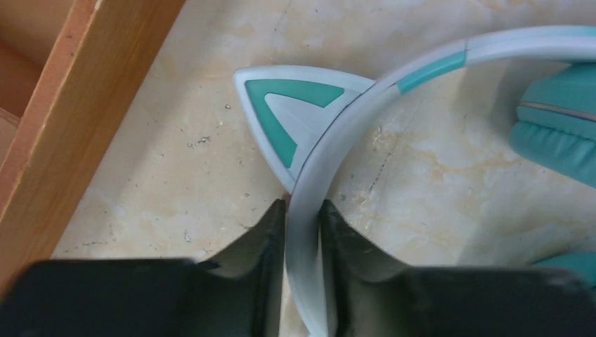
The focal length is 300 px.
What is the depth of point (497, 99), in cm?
13.9
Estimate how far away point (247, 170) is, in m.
0.148
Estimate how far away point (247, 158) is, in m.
0.146
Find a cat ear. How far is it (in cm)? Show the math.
Position in the image: (294, 96)
Edge pixels: (242, 69), (324, 131)
Size in the image = √((324 − 242)² + (131 − 69)²) = 103 px
Physical size ≈ 3.7 cm
Distance = focal length × physical size ÷ size in the image = 300 × 3.7 ÷ 103 = 10.8 cm
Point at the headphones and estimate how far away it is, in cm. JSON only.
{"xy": [311, 107], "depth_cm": 11.2}
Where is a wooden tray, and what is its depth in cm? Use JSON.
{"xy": [79, 45], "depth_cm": 8.7}
